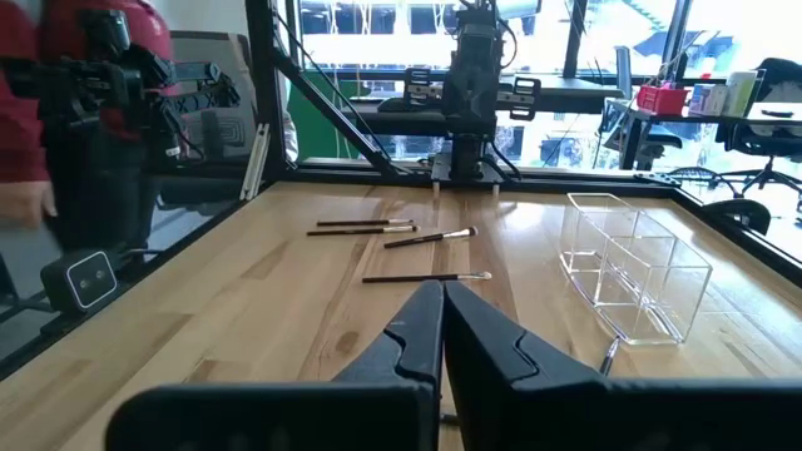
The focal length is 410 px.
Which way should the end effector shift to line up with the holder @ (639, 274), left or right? Right.
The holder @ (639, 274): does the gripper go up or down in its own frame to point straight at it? Down.
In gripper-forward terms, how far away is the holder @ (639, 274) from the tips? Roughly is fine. 32 centimeters.
